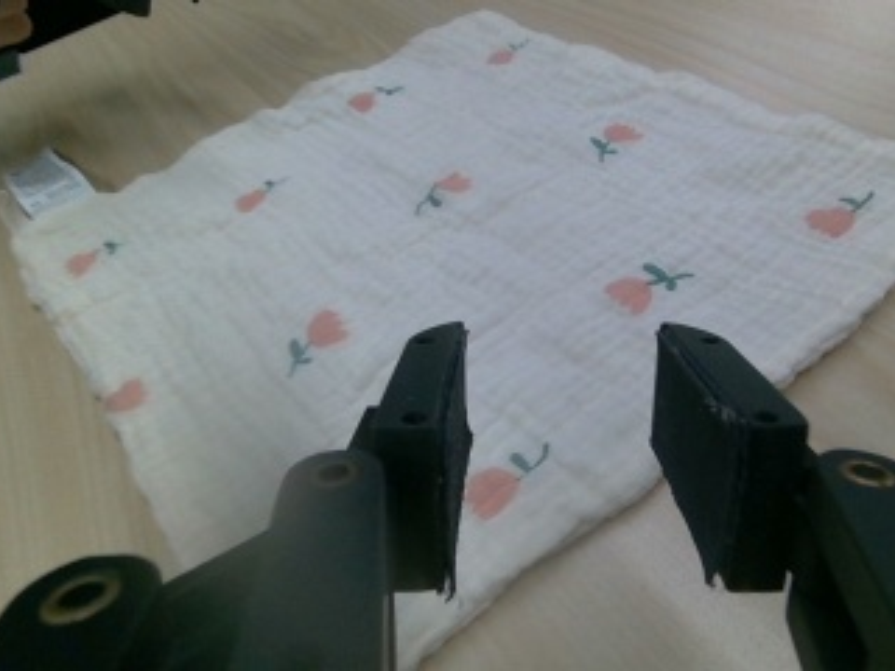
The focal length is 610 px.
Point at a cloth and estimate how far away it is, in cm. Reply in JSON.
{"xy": [527, 188], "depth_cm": 24.9}
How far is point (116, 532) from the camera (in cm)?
18.1
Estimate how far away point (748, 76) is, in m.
0.273
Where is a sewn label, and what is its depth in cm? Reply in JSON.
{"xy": [46, 185], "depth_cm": 32.1}
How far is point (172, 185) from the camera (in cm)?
29.8
